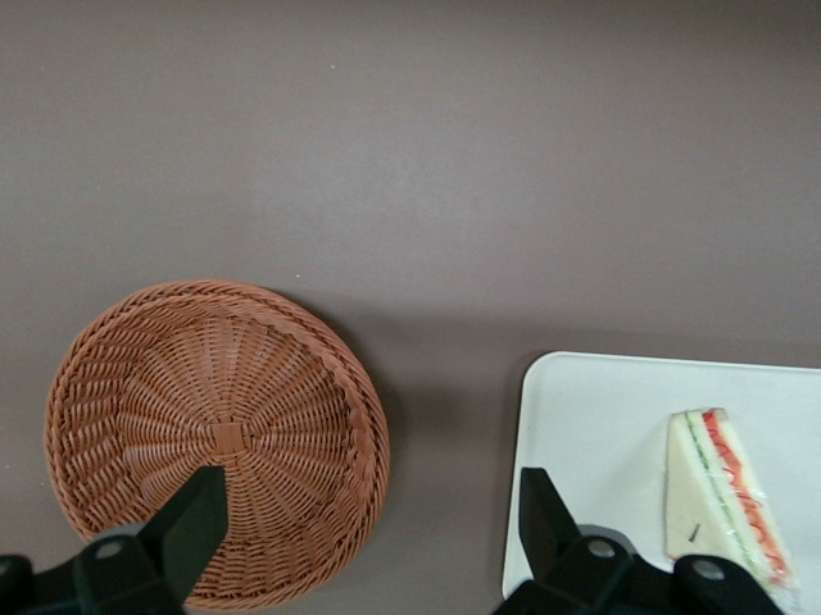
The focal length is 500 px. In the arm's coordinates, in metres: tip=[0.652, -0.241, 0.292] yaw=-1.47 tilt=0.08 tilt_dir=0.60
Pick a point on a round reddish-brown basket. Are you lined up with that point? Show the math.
Round reddish-brown basket: pixel (207, 372)
Going straight down, the gripper lands at: (410, 339)
Gap right in the picture ~ -0.185 m
Gap up in the picture ~ -0.028 m
Picture right, in the arm's axes = (cos(yaw), sin(yaw)) = (cos(-1.47), sin(-1.47)) = (0.101, -0.995)
Picture up, in the arm's axes = (-sin(yaw), cos(yaw)) = (0.995, 0.101)
Move = gap right * picture right + gap up * picture up = -0.185 * (0.101, -0.995) + (-0.028) * (0.995, 0.101) = (-0.047, 0.181) m
Goal = tip + move = (0.652, -0.241) + (-0.047, 0.181) = (0.605, -0.060) m
Distance to move = sqrt((-0.047)**2 + 0.181**2) = 0.187 m
Lined up (within 0.02 m)? 0.187 >= 0.02, so no
